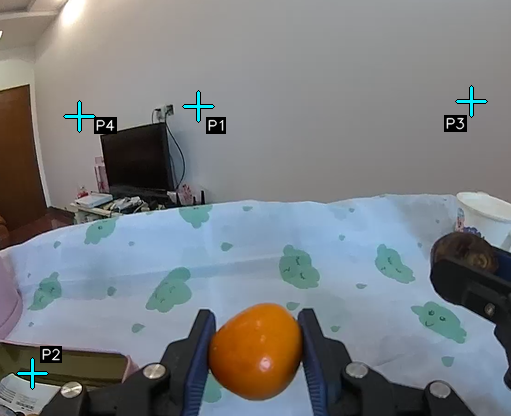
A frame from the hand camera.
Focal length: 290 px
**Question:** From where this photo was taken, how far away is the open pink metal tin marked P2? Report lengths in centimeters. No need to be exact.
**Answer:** about 15 centimetres

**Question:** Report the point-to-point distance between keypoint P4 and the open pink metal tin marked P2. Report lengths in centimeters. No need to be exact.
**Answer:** about 289 centimetres

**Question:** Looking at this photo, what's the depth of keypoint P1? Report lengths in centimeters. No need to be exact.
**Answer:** about 159 centimetres

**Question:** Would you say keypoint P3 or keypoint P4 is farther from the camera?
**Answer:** keypoint P4

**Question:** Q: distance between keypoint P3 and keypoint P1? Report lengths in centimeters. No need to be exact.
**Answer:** about 143 centimetres

